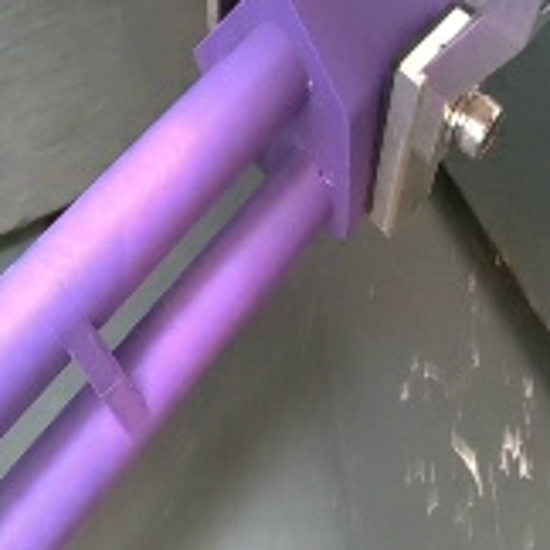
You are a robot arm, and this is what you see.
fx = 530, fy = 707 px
Question: How long would a straight line from point (538, 191) to point (548, 381) be in meters? Format: JSON
Answer: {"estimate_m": 0.049}

Question: How long would a straight line from point (402, 364) to point (297, 144) be in meters? Format: JSON
Answer: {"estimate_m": 0.080}

Question: How long would a straight line from point (86, 168) to point (412, 151) be in meters? Format: JSON
Answer: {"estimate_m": 0.142}

